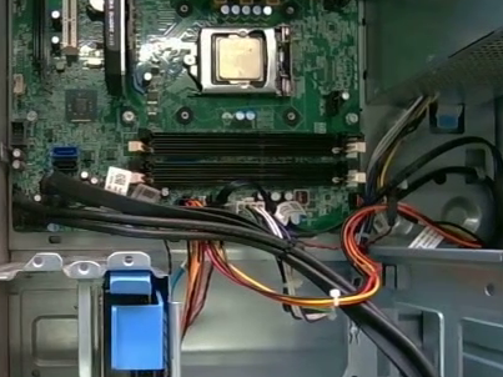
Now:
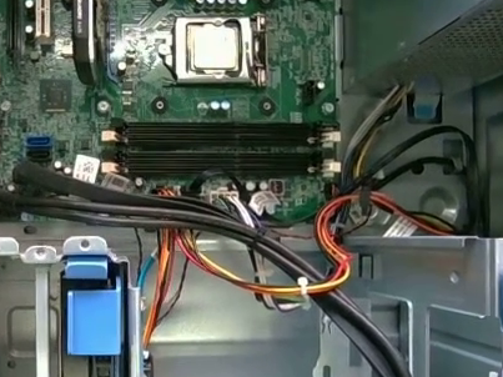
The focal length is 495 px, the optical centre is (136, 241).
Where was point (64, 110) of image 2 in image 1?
[89, 120]
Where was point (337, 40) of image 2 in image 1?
[361, 51]
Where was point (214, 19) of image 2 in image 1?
[238, 30]
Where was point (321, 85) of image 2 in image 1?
[345, 95]
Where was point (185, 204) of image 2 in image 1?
[215, 215]
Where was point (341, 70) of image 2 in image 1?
[364, 80]
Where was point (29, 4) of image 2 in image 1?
[55, 15]
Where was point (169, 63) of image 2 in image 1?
[194, 73]
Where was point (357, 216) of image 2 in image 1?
[380, 226]
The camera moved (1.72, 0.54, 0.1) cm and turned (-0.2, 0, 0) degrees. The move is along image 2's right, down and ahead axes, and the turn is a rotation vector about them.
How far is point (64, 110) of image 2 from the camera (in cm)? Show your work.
Same point in image 1: (89, 120)
Lens distortion: small
With the camera's turn undone = (89, 120) rotated by (0.2, 0, 0) degrees = (89, 118)
Disparity in x = 89 - 64 = 25 px
Pixels from centre = 89 - 136 = -47 px
Depth = (focal length × move right - pixels from centre × move ahead) / disparity = (495 × 1.72 - (-47) × 0.1) / 25 = (851.4 - (-4.7)) / 25 = 856.1 / 25 = 34.2 cm
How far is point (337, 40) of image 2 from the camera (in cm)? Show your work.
Same point in image 1: (361, 51)
Lens distortion: small
With the camera's turn undone = (361, 51) rotated by (0.2, 0, 0) degrees = (361, 49)
Disparity in x = 361 - 337 = 24 px
Pixels from centre = 361 - 136 = 225 px
Depth = (focal length × move right - pixels from centre × move ahead) / disparity = (495 × 1.72 - 225 × 0.1) / 24 = (851.4 - 22.5) / 24 = 828.9 / 24 = 34.5 cm
